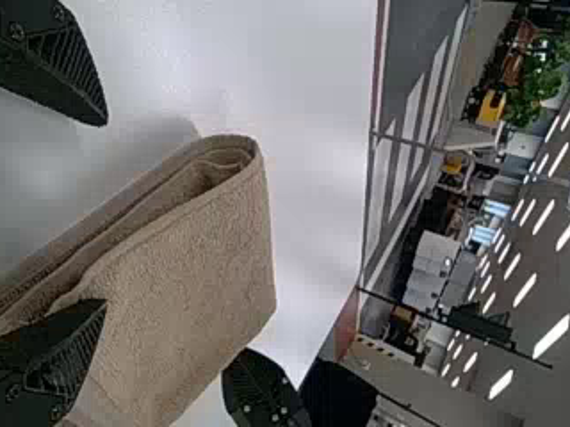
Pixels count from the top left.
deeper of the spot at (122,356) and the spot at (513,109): The spot at (513,109)
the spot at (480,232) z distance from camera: 354.0 in
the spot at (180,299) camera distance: 9.4 in
